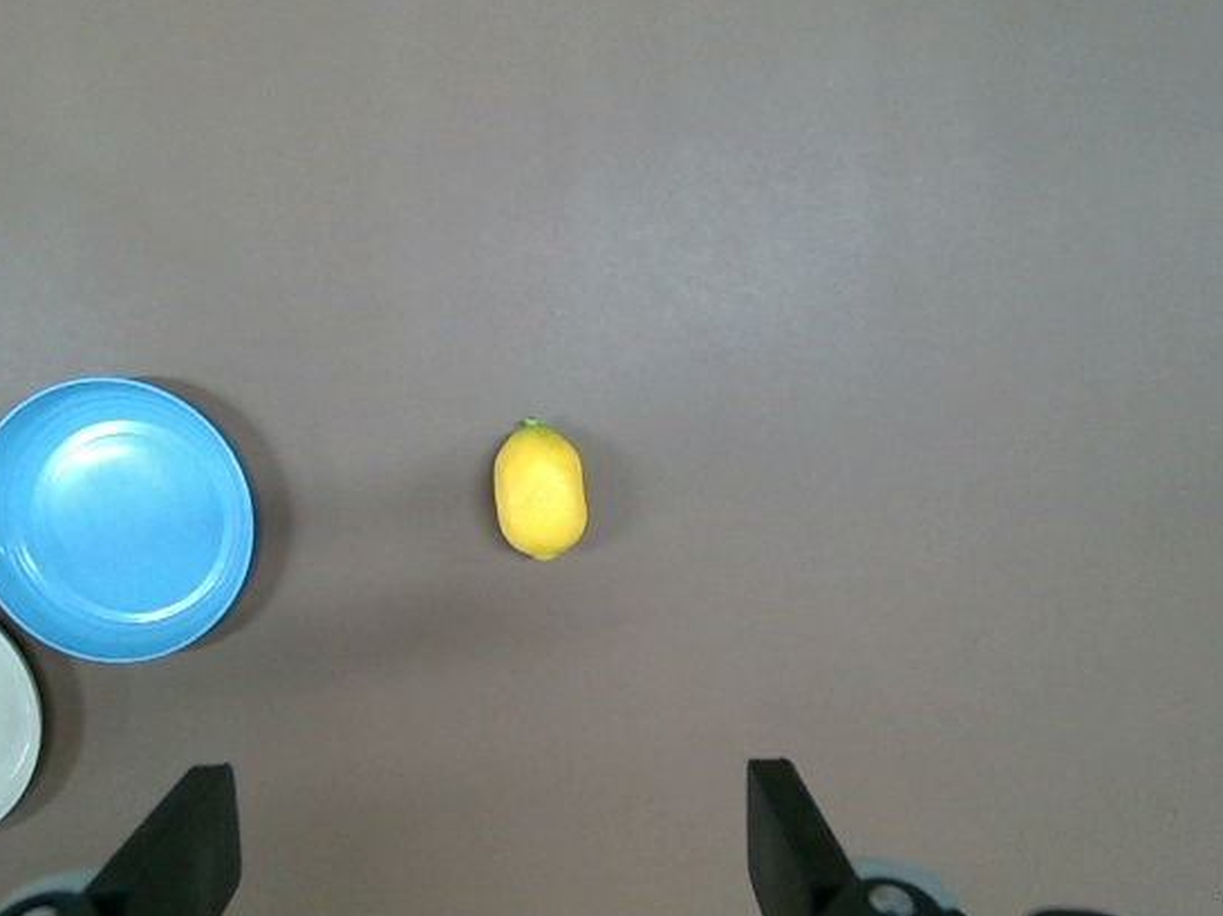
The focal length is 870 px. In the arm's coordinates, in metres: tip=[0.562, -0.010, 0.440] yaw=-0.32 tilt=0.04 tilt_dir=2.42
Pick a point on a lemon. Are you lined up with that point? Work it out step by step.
Lemon: pixel (538, 482)
Where the gripper would land: (553, 490)
Gap right in the picture: about -0.009 m
Gap up in the picture: about 0.005 m
Picture right, in the arm's axes = (cos(yaw), sin(yaw)) = (cos(-0.32), sin(-0.32)) = (0.949, -0.315)
Picture up, in the arm's axes = (-sin(yaw), cos(yaw)) = (0.315, 0.949)
Move = gap right * picture right + gap up * picture up = -0.009 * (0.949, -0.315) + 0.005 * (0.315, 0.949) = (-0.007, 0.008) m
New position = tip + move = (0.562, -0.010) + (-0.007, 0.008) = (0.555, -0.002) m
Length of the move = sqrt((-0.007)^2 + 0.008^2) = 0.011 m
Lined up (within 0.02 m)? 0.011 < 0.02, so yes
